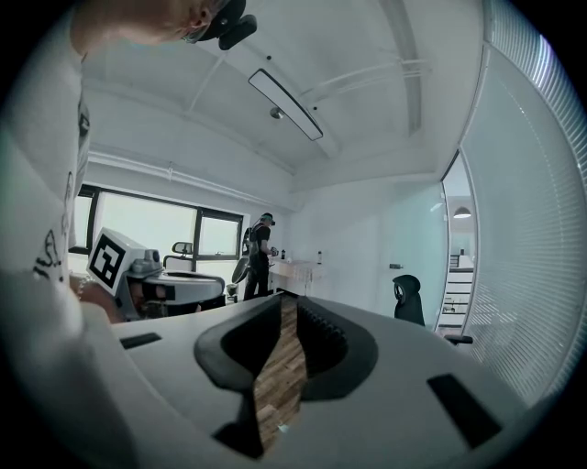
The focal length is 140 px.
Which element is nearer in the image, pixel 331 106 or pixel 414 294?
pixel 414 294

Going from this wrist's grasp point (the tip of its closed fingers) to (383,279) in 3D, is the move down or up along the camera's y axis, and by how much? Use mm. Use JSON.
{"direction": "down", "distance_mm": 746}

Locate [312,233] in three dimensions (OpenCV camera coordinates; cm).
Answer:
(39.3, 4.9, 290.7)

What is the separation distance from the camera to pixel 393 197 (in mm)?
1987

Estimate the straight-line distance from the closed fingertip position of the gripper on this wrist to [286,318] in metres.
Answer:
2.480

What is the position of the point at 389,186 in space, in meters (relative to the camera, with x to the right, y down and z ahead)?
(1.638, -0.763, 2.038)

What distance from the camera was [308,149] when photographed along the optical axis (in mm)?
2799

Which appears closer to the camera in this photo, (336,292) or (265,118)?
(265,118)

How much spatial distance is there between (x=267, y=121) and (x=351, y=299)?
3.503 meters

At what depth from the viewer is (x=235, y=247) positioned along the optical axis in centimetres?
278.4

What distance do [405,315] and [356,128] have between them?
9.587 feet

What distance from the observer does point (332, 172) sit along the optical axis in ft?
9.138

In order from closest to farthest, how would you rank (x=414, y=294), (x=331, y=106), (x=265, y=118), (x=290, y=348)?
(x=414, y=294) < (x=290, y=348) < (x=331, y=106) < (x=265, y=118)

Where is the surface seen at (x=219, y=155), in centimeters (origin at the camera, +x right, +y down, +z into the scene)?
(-125.5, -128.3, 201.2)

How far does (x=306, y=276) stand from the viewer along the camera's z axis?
7.323ft

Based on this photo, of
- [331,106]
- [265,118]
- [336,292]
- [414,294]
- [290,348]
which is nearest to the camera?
[414,294]

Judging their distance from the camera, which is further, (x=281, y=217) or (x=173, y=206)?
(x=281, y=217)

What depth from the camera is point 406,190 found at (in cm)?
184.5

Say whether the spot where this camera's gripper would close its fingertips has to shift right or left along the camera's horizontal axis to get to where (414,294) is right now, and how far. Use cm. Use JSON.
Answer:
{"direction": "right", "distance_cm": 86.7}

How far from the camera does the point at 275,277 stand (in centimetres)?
327.1

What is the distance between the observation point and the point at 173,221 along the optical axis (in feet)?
6.205

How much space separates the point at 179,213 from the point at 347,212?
9.853 ft

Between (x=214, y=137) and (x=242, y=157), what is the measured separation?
0.628 m

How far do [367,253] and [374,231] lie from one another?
1.291 ft

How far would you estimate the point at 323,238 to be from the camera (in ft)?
8.984

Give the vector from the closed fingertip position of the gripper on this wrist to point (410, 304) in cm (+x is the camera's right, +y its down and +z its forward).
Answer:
(78.5, 44.1, 58.8)

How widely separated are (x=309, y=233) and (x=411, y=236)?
1.891 metres
